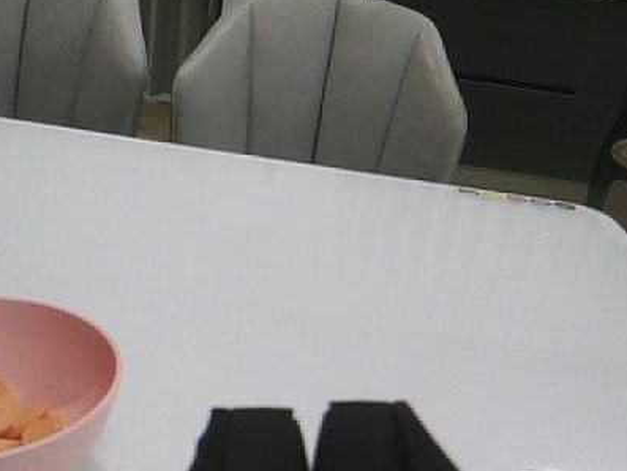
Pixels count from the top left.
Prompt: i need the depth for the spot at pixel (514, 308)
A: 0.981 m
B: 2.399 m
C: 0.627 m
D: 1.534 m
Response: C

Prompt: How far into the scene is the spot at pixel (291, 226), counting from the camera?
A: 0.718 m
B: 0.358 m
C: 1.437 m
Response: A

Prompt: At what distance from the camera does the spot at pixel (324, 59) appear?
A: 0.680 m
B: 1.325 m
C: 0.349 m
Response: B

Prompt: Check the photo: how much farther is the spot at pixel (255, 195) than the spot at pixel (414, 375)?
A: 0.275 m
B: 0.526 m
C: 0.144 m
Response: A

